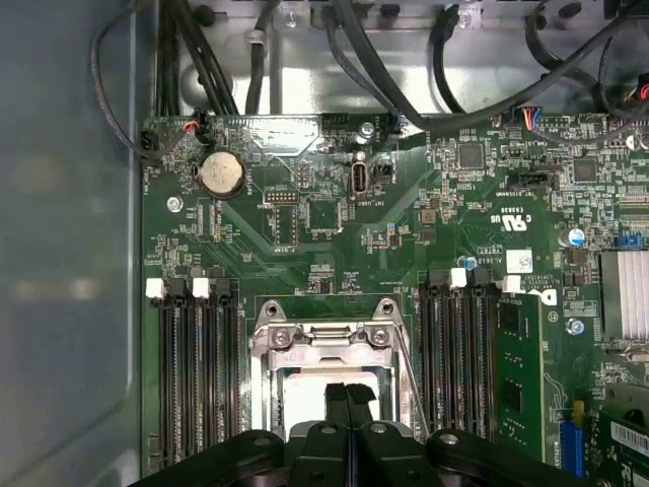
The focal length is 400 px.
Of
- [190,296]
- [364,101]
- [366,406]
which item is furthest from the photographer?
[364,101]

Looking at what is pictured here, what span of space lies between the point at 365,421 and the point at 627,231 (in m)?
0.172

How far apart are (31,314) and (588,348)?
234mm

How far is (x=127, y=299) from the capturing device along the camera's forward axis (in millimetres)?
184

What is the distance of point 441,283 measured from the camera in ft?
0.594

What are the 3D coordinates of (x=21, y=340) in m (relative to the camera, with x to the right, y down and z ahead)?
(-0.089, 0.027, 0.118)

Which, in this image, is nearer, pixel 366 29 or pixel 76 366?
pixel 76 366

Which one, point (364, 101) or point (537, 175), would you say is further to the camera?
point (364, 101)

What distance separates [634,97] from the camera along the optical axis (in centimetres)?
19.9

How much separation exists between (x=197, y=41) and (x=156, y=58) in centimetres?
2.6

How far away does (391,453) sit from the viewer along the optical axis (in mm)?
98

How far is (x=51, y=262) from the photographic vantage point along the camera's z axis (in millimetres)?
132

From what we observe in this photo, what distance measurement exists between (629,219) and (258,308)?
0.190 metres

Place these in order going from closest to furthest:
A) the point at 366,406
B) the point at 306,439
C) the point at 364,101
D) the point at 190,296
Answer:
the point at 306,439 → the point at 366,406 → the point at 190,296 → the point at 364,101

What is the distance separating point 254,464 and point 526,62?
9.18 inches

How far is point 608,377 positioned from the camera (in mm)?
195

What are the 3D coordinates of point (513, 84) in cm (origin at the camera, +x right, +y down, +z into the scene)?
(10.4, -8.8, 21.6)

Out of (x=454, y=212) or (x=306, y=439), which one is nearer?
(x=306, y=439)

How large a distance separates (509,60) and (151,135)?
19.1cm

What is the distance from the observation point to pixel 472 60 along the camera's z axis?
0.711 feet

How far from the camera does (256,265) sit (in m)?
0.195

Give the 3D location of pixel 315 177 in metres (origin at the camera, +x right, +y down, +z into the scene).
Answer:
(-0.003, -0.035, 0.198)

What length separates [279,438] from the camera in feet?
0.352
